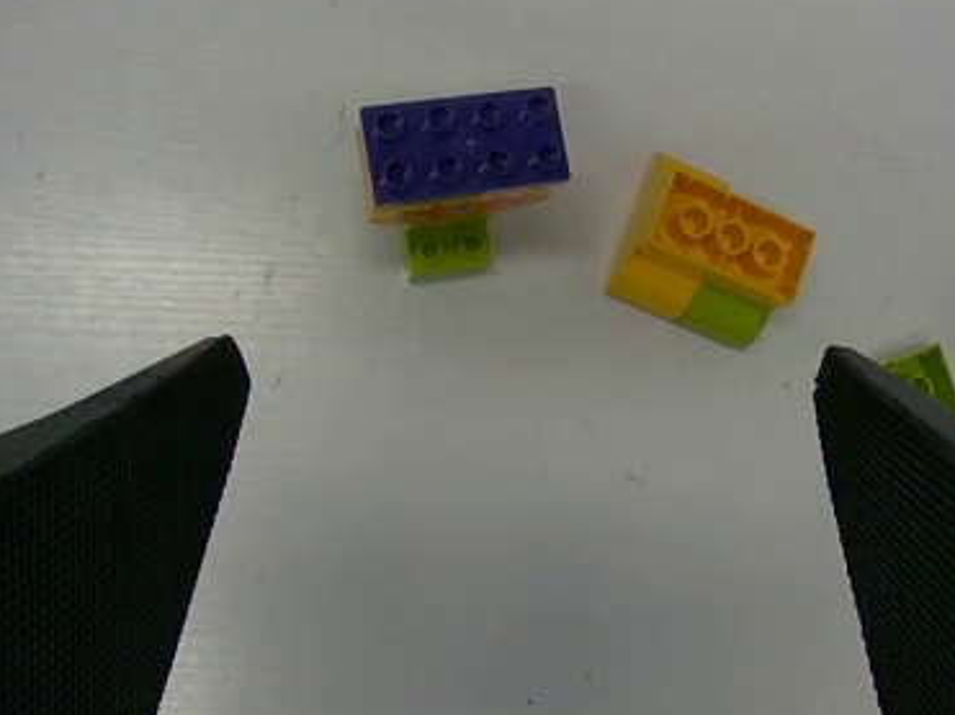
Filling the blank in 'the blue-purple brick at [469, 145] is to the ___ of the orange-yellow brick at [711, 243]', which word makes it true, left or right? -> left
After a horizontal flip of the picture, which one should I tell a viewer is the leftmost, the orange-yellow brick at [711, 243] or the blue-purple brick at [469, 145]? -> the orange-yellow brick
